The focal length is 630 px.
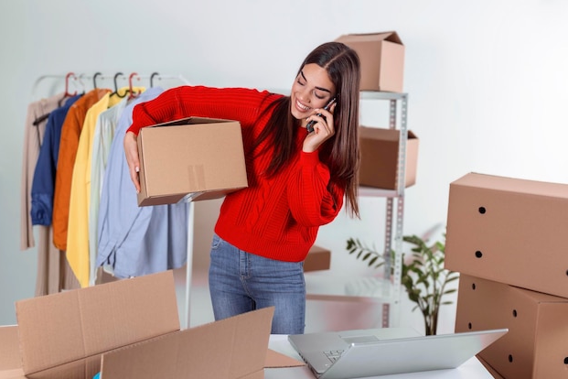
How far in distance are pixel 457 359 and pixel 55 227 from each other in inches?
70.6

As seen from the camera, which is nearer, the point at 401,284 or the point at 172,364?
the point at 172,364

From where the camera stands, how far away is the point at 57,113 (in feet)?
8.44

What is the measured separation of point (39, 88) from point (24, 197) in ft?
2.00

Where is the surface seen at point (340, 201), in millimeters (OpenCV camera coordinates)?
(152, 33, 1686)

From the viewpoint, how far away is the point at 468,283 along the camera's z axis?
1713 mm

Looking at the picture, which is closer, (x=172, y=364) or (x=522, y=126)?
(x=172, y=364)

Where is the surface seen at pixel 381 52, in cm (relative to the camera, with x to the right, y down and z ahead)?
(38, -53, 244)

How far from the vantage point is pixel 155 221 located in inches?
96.5

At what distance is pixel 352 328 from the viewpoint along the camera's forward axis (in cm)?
321

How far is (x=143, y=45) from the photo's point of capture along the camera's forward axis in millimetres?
2950

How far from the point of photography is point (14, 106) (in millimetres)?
2979

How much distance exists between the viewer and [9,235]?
306 centimetres

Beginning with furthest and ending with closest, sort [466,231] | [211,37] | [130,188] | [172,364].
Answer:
[211,37]
[130,188]
[466,231]
[172,364]

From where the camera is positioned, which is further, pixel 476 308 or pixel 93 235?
pixel 93 235

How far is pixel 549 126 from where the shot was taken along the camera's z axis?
3.05 m

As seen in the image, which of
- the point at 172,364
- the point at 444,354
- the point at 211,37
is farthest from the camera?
the point at 211,37

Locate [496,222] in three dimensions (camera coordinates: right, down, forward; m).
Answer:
(0.52, 0.08, 1.54)

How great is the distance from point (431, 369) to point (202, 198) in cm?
77

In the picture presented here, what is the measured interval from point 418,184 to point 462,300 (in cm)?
141

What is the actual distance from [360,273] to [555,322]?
5.58ft

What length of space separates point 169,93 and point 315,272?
4.91ft

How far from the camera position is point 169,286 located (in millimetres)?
1121
